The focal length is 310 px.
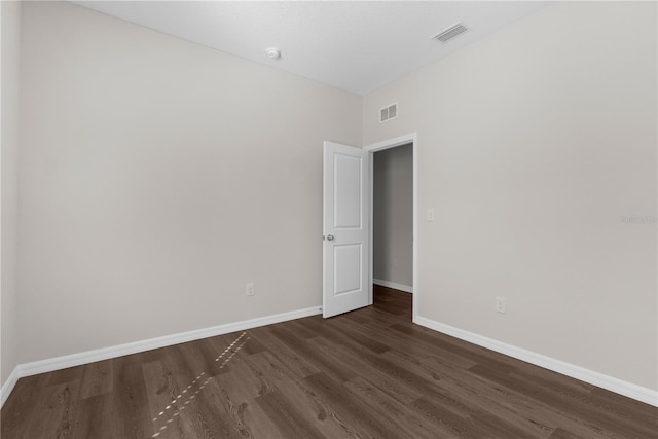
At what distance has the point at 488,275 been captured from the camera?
2811 millimetres

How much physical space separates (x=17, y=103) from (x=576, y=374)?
4522 millimetres

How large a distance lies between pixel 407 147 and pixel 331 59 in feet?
7.09

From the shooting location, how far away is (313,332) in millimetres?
3135

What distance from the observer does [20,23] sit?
2.22 m

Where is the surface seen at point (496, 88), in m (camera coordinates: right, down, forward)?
(1.51, -1.18, 2.76)

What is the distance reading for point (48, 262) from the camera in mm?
2330

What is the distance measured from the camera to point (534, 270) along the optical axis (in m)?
2.51

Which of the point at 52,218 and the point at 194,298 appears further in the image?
the point at 194,298

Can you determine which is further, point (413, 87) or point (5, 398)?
point (413, 87)

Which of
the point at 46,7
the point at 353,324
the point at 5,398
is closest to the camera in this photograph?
the point at 5,398

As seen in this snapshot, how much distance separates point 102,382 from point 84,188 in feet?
4.86

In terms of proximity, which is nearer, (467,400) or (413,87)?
(467,400)

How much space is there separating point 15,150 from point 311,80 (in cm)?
282

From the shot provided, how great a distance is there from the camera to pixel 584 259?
7.32 feet

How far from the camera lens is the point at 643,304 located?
2.00 m

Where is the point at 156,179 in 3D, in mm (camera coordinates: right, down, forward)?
(-1548, -360, 2746)

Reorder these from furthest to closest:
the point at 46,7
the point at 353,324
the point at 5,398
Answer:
the point at 353,324 → the point at 46,7 → the point at 5,398

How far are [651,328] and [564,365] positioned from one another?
0.60 meters

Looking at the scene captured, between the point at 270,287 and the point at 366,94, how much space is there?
283 cm

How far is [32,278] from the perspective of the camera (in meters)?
2.28

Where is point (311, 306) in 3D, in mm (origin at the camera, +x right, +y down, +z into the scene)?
(-219, 1062, 3713)

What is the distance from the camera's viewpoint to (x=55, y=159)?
235 centimetres
